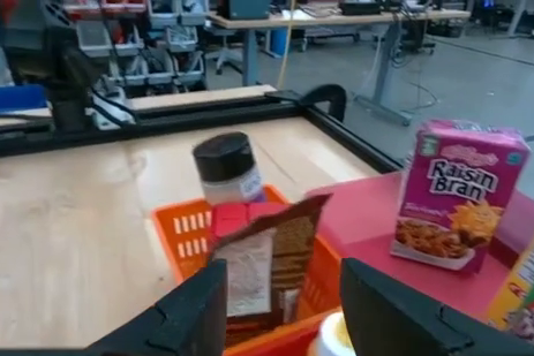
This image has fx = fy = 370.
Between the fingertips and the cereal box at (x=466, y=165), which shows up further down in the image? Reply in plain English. The fingertips are further down in the image.
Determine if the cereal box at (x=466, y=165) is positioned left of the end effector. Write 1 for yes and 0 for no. 0
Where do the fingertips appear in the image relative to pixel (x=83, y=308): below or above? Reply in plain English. The fingertips appear above pixel (x=83, y=308) in the image.
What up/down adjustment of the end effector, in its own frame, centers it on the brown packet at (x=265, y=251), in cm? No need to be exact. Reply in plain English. It's 4 cm down.
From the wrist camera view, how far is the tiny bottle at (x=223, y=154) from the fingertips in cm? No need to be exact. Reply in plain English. About 17 cm from the tiny bottle at (x=223, y=154).
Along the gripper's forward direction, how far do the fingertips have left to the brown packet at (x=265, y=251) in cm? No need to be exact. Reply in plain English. I'd say 9 cm.
